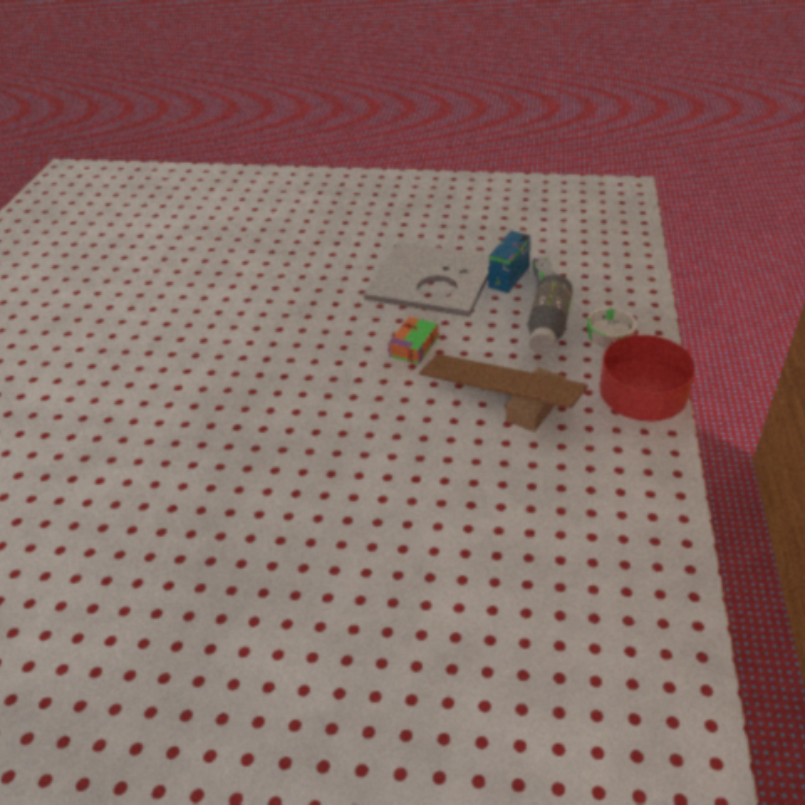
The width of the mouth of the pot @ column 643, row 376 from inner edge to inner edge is 98 millimetres.
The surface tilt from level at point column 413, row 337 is 1 degree.
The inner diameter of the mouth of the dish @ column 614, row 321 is 53 millimetres.
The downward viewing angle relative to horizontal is 42 degrees.
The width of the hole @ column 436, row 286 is 54 millimetres.
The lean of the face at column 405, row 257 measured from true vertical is 90 degrees.
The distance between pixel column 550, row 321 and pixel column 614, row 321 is 102 millimetres.
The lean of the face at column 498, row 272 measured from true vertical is 0 degrees.
